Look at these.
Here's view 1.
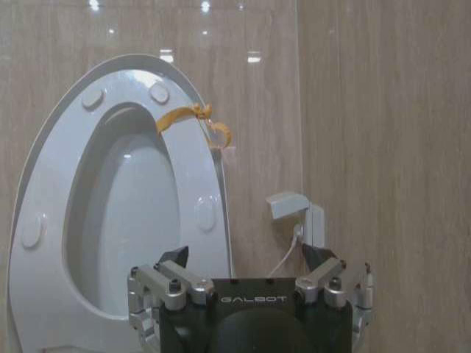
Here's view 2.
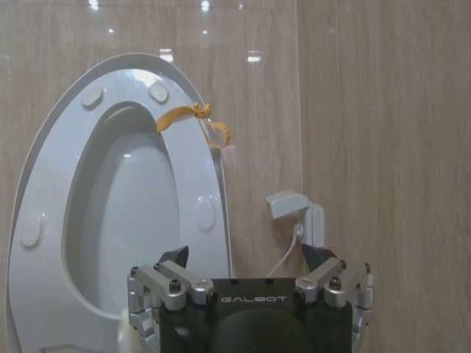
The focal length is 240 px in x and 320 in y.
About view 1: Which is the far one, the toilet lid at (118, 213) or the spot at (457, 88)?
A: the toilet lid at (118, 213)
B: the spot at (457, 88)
A
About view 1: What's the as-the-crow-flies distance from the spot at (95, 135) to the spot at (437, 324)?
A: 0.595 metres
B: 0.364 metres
A
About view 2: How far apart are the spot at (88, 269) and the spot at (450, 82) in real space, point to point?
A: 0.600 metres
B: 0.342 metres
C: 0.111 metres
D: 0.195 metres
A
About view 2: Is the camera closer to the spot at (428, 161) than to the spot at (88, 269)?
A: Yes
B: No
A
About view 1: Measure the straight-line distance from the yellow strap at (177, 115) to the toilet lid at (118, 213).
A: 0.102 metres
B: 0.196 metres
B
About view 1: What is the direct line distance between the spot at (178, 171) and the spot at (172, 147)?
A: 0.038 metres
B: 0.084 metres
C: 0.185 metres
A
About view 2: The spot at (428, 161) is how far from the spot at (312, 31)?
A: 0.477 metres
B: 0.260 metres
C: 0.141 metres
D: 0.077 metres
A
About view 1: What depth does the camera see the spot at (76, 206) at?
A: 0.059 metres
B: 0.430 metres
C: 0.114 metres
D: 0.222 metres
B
